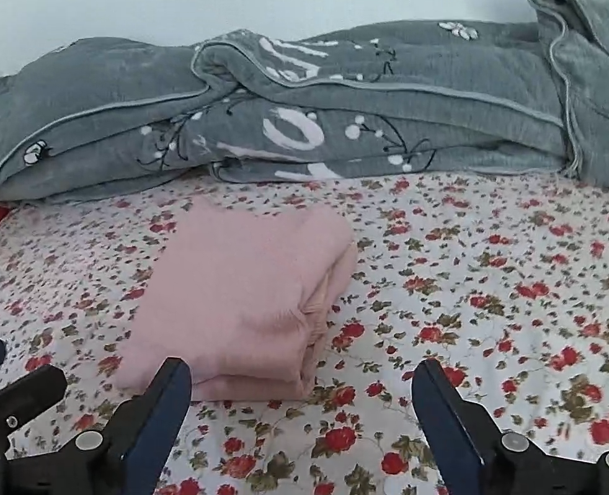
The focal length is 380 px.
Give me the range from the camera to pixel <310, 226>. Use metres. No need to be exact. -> About 0.39 metres
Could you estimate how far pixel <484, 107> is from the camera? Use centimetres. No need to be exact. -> About 50 centimetres
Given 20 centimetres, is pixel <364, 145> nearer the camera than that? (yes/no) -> No
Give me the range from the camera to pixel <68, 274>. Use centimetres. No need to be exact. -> About 49 centimetres
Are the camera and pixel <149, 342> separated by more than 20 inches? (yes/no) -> No
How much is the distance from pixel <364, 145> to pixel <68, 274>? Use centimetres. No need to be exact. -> About 49 centimetres
